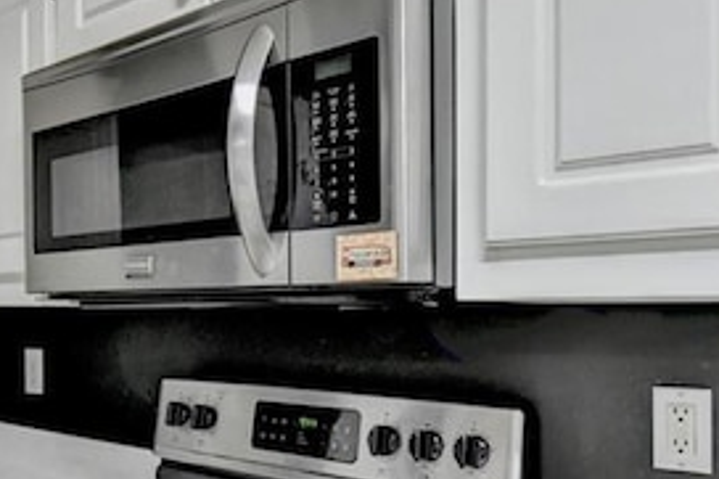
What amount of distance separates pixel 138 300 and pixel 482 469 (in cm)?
61

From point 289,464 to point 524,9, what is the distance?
0.79 meters

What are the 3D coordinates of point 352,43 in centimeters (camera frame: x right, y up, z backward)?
(-1, 24, -100)

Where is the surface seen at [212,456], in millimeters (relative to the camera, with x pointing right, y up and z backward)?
(-274, -402, -1418)

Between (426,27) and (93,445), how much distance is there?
49.6 inches

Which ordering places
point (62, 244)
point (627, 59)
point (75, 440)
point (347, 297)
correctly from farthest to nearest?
point (75, 440), point (62, 244), point (347, 297), point (627, 59)

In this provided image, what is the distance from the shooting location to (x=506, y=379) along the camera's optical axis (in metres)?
1.22

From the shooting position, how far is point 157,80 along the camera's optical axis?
118 centimetres

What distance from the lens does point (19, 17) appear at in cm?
153

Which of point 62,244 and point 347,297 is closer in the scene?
point 347,297

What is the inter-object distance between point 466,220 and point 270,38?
34cm

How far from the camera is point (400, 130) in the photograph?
956 millimetres

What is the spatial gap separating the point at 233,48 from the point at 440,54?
11.3 inches

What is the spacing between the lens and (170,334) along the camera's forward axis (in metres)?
1.65

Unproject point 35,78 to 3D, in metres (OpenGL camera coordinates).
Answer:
(-0.57, 0.28, -1.36)

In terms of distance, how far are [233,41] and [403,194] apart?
35cm

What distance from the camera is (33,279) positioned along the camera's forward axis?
135cm

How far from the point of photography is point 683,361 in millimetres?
1098

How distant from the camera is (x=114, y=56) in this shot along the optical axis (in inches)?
49.1

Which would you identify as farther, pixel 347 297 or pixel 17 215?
pixel 17 215

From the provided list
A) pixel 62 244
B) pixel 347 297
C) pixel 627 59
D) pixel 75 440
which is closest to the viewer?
pixel 627 59

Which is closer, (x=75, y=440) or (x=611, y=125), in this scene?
(x=611, y=125)

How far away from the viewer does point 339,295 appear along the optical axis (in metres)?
1.06
